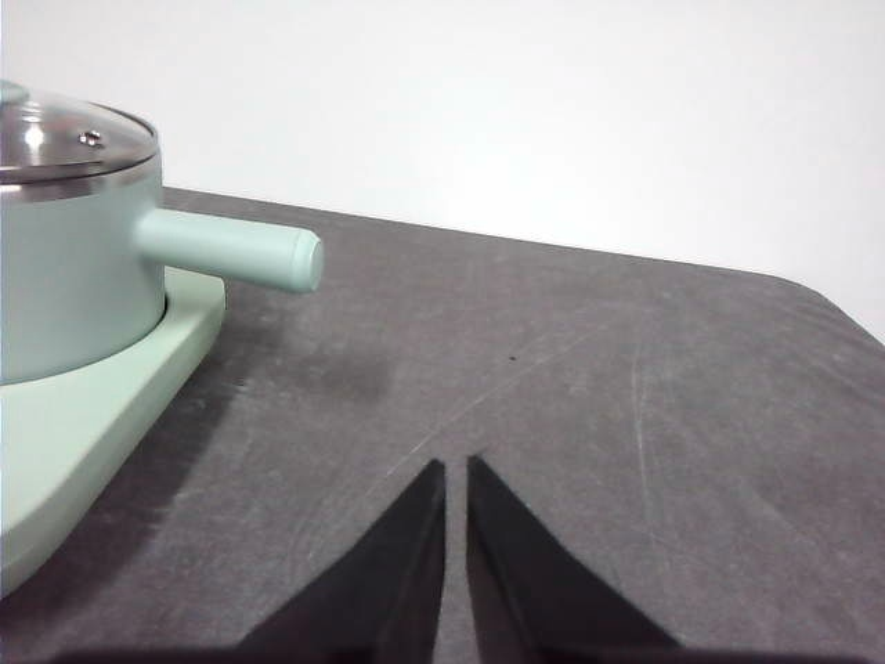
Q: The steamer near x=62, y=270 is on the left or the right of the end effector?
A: Left.
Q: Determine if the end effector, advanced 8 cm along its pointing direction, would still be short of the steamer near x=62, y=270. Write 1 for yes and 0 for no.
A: 1
